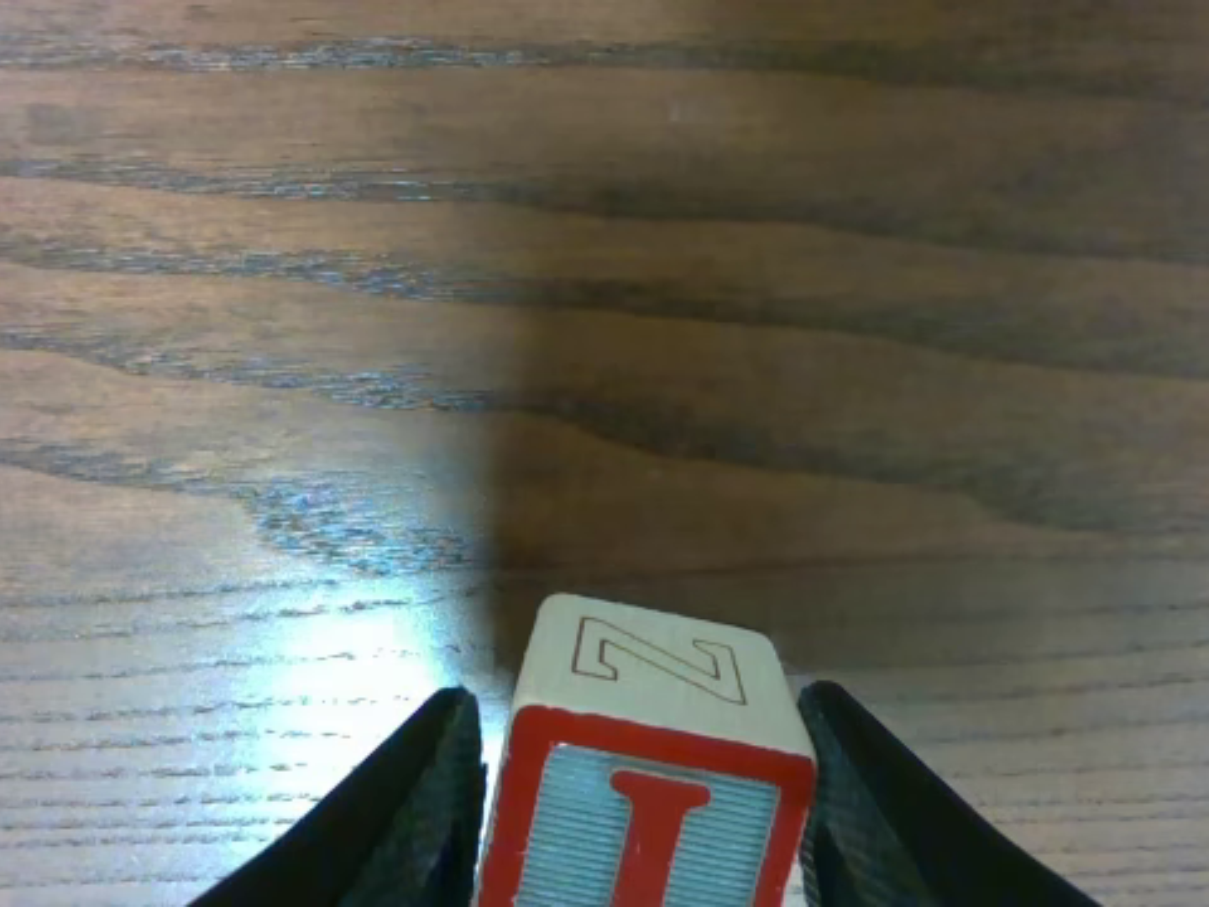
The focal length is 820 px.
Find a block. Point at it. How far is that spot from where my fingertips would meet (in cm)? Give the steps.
Where the fingertips would meet: at (625, 750), depth ≈ 9.5 cm
Block: at (653, 794), depth ≈ 7.7 cm
Forward = object depth − fingertip depth = 7.7 − 9.5 = -1.8 cm
Right of the fingertips ≈ 0.3 cm
Down from the fingertips ≈ -0.2 cm
Total distance = √(forward² + right² + down²) = √((-1.8)² + 0.3² + (-0.2)²) = 1.8 cm
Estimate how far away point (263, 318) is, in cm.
10.1
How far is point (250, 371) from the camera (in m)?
0.102
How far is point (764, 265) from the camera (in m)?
0.099
